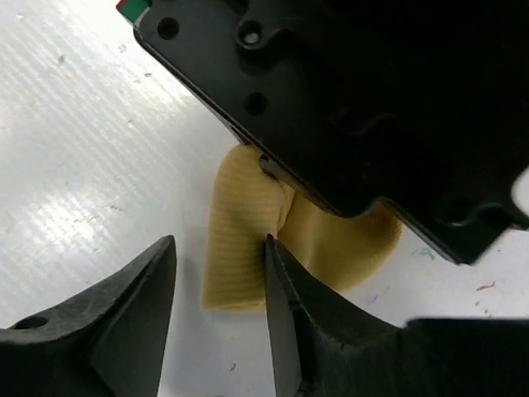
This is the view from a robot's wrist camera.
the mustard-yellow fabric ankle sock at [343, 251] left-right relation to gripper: right
